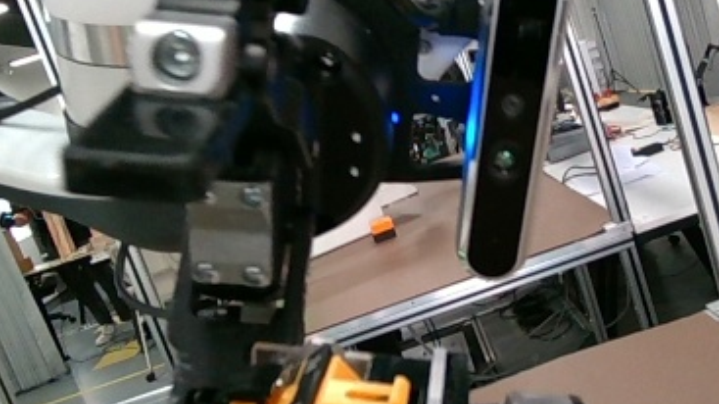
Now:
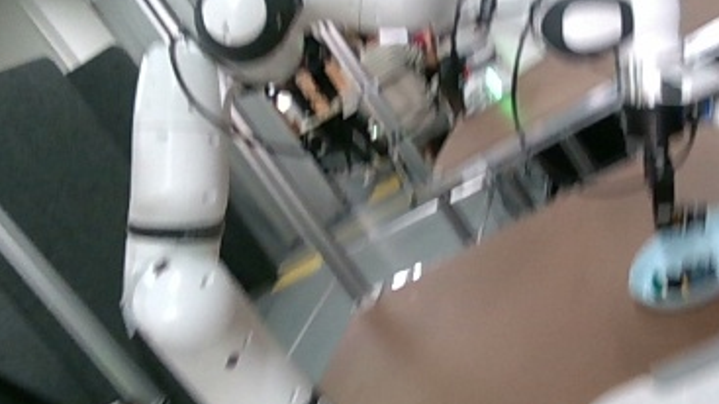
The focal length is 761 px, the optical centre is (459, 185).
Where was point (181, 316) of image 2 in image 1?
out of view
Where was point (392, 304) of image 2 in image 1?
out of view
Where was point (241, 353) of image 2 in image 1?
out of view
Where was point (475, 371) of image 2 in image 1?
out of view
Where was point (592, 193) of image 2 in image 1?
out of view
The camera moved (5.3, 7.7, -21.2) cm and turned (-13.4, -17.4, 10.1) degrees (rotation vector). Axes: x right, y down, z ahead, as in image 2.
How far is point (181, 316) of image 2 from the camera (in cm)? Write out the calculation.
Same point in image 1: out of view, so can't triangulate
Estimated depth: about 80.9 cm
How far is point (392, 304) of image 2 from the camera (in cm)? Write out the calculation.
Same point in image 1: out of view, so can't triangulate
Estimated depth: about 148.8 cm
